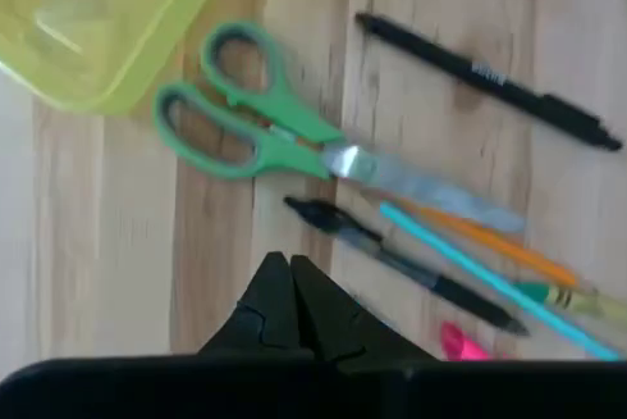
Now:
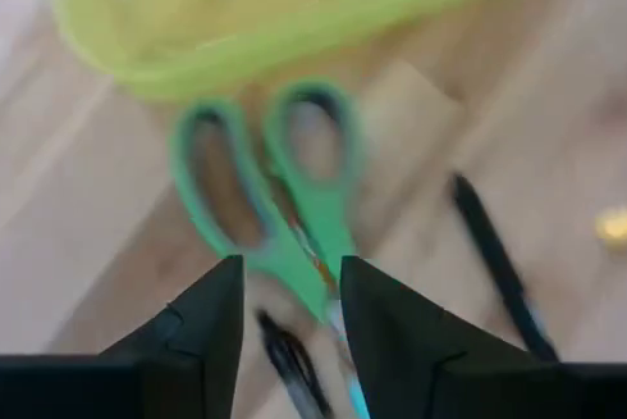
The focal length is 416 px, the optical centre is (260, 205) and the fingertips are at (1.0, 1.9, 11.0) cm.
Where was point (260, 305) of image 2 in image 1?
[282, 195]
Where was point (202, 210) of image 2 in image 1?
[210, 160]
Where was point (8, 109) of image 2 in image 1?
[57, 162]
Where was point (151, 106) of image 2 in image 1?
[132, 115]
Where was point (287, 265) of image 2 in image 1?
[280, 155]
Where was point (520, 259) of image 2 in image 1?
[451, 42]
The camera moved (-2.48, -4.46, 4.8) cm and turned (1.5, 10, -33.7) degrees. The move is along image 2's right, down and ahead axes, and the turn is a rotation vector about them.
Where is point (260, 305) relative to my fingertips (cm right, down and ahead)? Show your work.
In image 1: (282, 195)
Lens distortion: small
With the camera's turn undone = (282, 195) rotated by (-1.5, -10, 33.7) degrees = (212, 198)
Shift in y = 198 - 305 = -107 px
Pixels from centre = 198 - 205 = -7 px
Depth = (focal length · move down - pixels from centre · move ahead) / shift = (416 · (-4.46) - (-7) · 4.8) / (-107) = (-1855.36 - (-33.6)) / (-107) = -1821.76 / (-107) = 17.0 cm
Right of the camera = (x - centre x) · depth / focal length = (260 - 260) · 17.0 / 416 = 0.0 cm
Down from the camera = (y - centre y) · depth / focal length = (305 - 205) · 17.0 / 416 = 4.1 cm
Offset = (right, down, depth) - fingertips = (0.0, 4.1, 17.0) - (1.0, 1.9, 11.0) = (-1.0, 2.2, 6.0) cm
Between the fingers? no
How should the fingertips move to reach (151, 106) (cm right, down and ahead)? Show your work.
In image 1: (132, 115)
Lens distortion: small
With the camera's turn undone = (132, 115) rotated by (-1.5, -10, 33.7) degrees = (127, 41)
Shift in y = 41 - 106 = -65 px
Pixels from centre = 41 - 205 = -164 px
Depth = (focal length · move down - pixels from centre · move ahead) / shift = (416 · (-4.46) - (-164) · 4.8) / (-65) = (-1855.36 - (-787.2)) / (-65) = -1068.16 / (-65) = 16.4 cm
Right of the camera = (x - centre x) · depth / focal length = (151 - 260) · 16.4 / 416 = -4.3 cm
Down from the camera = (y - centre y) · depth / focal length = (106 - 205) · 16.4 / 416 = -3.9 cm
Offset = (right, down, depth) - fingertips = (-4.3, -3.9, 16.4) - (1.0, 1.9, 11.0) = (-5.3, -5.8, 5.4) cm
Between the fingers? no
